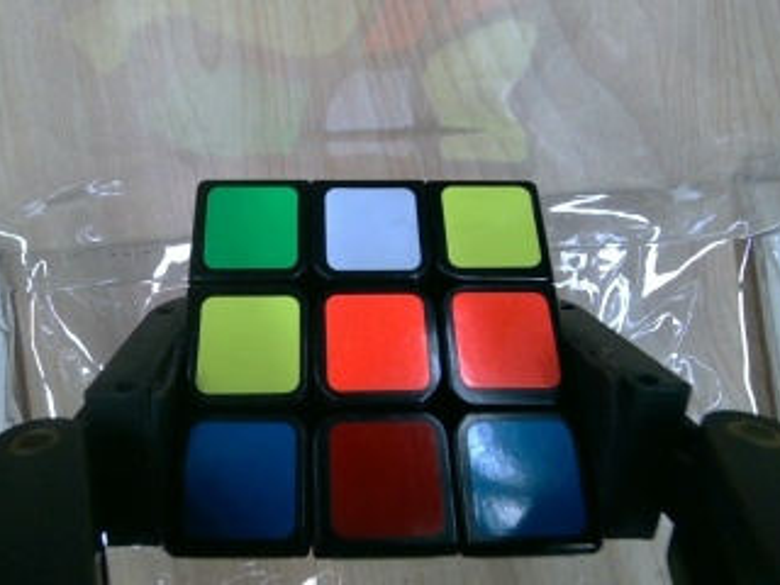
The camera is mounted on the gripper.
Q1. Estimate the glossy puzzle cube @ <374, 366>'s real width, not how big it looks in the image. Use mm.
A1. 53 millimeters

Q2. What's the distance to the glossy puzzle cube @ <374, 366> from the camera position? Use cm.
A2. 7.3 centimeters

